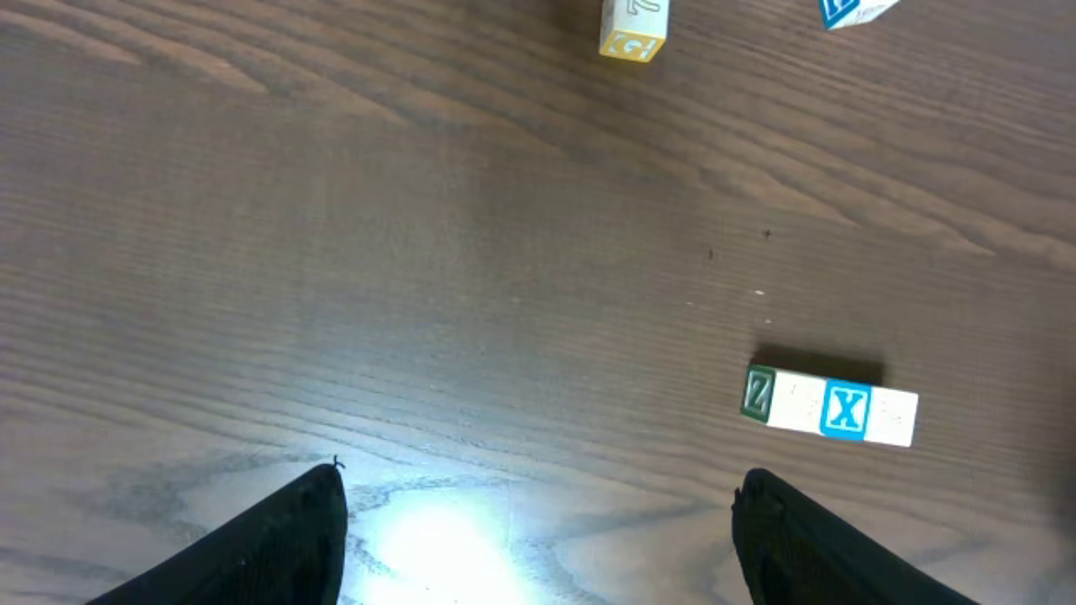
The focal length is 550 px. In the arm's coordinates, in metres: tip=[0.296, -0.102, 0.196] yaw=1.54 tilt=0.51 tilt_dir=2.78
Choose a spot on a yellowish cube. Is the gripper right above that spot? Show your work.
Yellowish cube: pixel (629, 24)
Going straight down, the gripper lands at: (473, 373)
Error right in the picture ≈ 0.076 m
Error up in the picture ≈ 0.182 m
Picture right, in the arm's axes = (cos(yaw), sin(yaw)) = (cos(1.54), sin(1.54)) = (0.031, 1.000)
Picture up, in the arm's axes = (-sin(yaw), cos(yaw)) = (-1.000, 0.031)
Move = error right × picture right + error up × picture up = 0.076 × (0.031, 1.000) + 0.182 × (-1.000, 0.031) = (-0.180, 0.082) m
Target = tip + move = (0.296, -0.102) + (-0.180, 0.082) = (0.116, -0.020) m
Length of the move = √((-0.180)² + 0.082²) = 0.198 m
Lined up (within 0.02 m)? 0.198 ≥ 0.02, so no
